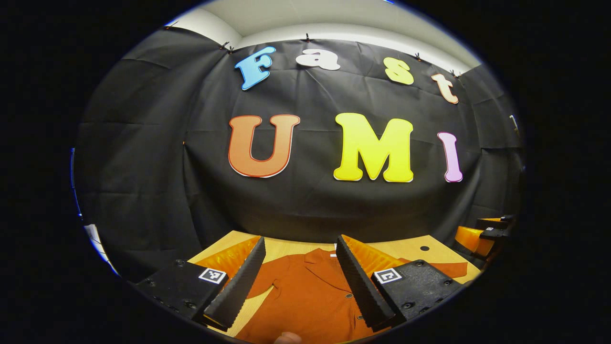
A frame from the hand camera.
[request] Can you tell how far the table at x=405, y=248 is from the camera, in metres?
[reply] approximately 0.48 m
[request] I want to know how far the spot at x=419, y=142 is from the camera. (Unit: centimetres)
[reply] approximately 52 cm
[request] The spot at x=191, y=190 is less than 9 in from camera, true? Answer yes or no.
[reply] no
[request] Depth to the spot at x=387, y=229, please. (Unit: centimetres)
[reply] approximately 56 cm
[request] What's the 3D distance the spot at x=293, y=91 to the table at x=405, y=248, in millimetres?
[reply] approximately 934 mm
